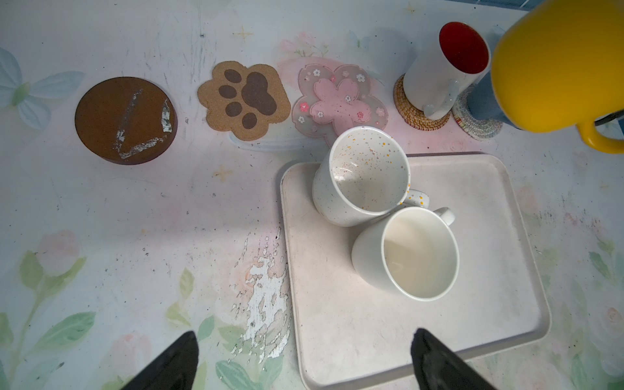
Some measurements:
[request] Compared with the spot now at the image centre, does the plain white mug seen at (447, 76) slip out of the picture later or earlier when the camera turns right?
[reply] later
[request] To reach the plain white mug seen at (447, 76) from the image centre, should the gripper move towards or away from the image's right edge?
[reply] towards
